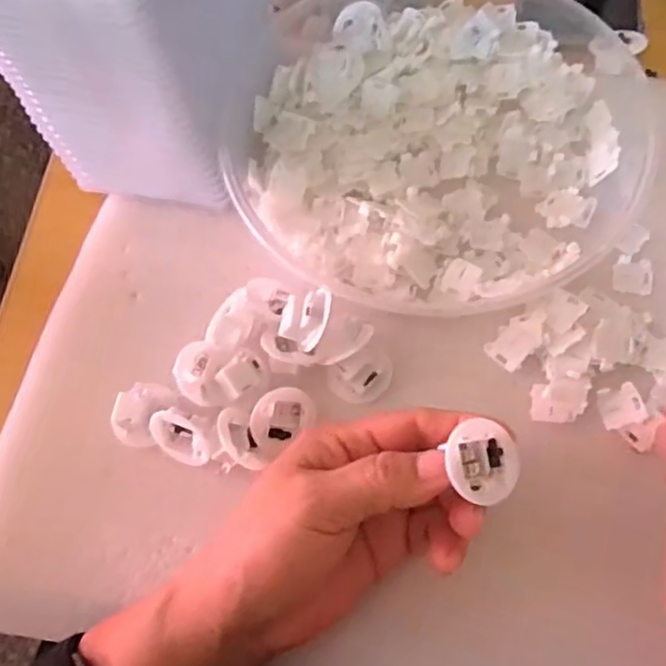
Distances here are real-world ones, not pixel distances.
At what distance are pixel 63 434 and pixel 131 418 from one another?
0.131 feet

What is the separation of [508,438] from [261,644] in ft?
0.428

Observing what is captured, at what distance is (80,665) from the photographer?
0.269 m

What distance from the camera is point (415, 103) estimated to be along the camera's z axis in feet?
1.354

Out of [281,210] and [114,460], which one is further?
[281,210]

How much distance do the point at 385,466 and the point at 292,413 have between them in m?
0.089

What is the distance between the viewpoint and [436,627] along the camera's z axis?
304 millimetres

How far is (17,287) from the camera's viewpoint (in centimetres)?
40.2

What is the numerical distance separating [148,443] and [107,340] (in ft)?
0.202

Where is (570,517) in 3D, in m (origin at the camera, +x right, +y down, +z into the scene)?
(0.113, 0.088, 0.317)

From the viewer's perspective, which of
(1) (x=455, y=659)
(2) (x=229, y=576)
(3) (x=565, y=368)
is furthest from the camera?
(3) (x=565, y=368)

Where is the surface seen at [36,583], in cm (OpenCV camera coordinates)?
(-14.0, 11.8, 32.2)

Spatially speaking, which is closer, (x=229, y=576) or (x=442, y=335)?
(x=229, y=576)

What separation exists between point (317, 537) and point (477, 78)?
296mm

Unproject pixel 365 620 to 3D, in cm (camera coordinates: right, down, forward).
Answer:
(1.5, 12.9, 30.1)

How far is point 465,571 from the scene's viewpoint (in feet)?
1.023

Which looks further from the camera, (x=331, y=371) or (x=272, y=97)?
(x=272, y=97)

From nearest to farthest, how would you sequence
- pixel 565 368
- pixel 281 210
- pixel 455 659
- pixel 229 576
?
1. pixel 229 576
2. pixel 455 659
3. pixel 565 368
4. pixel 281 210

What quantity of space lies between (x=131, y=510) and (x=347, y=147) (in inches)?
9.01

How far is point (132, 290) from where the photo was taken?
379mm

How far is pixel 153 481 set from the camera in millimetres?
333

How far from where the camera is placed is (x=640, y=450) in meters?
0.317

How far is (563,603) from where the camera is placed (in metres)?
0.304
